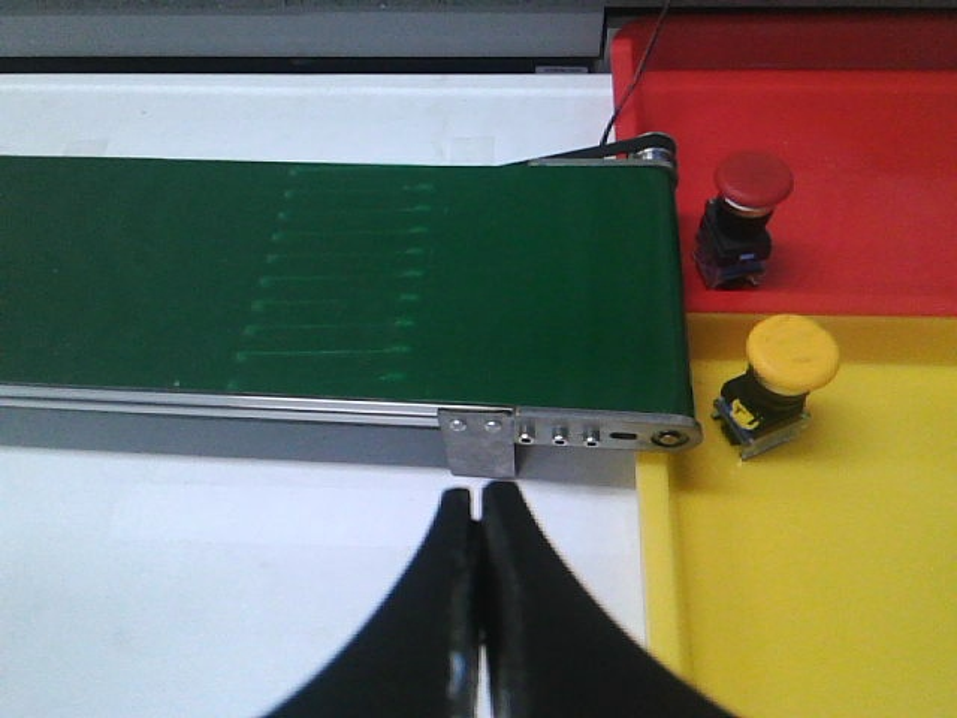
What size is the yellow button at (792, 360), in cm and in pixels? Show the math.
Physical size ~ 3.7 cm
Endpoints: (792, 314), (792, 394)
Size in the image = 394 - 314 = 80 px
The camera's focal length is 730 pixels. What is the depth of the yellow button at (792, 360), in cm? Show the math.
Depth = focal length * physical size / size in the image = 730 * 3.7 / 80 = 33.8 cm
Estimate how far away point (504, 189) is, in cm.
39.1
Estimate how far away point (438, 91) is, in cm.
54.7
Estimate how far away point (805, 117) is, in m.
0.508
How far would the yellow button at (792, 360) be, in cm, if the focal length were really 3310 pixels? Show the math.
Depth = focal length * physical size / size in the image = 3310 * 3.7 / 80 = 153.1 cm
